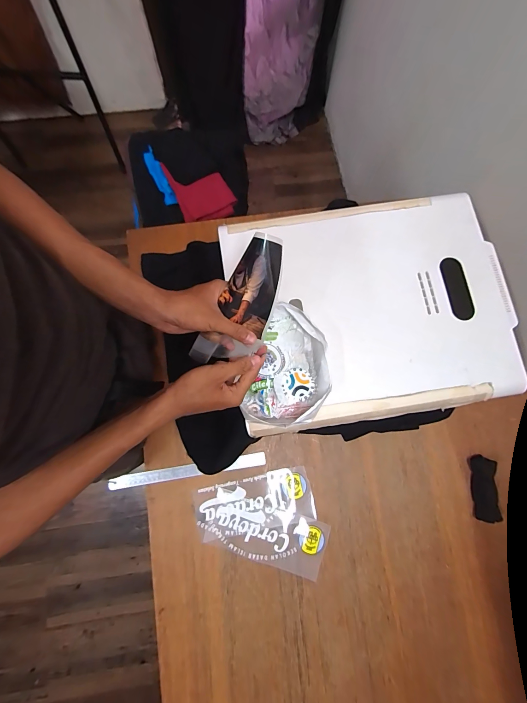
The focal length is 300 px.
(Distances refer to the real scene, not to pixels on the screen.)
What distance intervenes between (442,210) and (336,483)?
598mm

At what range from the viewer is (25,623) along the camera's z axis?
1.290m

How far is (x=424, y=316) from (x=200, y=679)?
0.799 meters

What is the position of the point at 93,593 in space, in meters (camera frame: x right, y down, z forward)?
(-0.726, 1.033, 1.289)

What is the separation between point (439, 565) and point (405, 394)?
40.8 cm

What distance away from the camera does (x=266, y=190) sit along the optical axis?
1.673 metres

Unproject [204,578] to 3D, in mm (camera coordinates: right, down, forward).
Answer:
(-118, 455, 603)

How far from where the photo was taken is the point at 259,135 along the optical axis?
1.746 meters

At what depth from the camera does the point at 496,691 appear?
1.889ft

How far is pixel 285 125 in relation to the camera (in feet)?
5.823

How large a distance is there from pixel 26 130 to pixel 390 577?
2.482m

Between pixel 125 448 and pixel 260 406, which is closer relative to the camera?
pixel 125 448

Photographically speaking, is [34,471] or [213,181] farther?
[213,181]

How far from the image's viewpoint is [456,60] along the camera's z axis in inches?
46.30

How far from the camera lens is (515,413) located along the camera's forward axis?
0.708 m

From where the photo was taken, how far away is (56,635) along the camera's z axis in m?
1.269

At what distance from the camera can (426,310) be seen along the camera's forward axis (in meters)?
0.558

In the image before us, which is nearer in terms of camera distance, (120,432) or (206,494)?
(120,432)

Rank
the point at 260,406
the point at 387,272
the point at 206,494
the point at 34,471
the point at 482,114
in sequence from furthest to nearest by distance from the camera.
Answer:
1. the point at 482,114
2. the point at 206,494
3. the point at 387,272
4. the point at 260,406
5. the point at 34,471

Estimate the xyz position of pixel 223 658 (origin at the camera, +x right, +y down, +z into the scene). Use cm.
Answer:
(-7.7, 58.6, 57.5)

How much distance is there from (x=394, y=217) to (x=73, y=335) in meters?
0.588

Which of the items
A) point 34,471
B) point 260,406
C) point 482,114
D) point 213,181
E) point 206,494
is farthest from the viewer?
point 482,114

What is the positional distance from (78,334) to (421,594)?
792mm
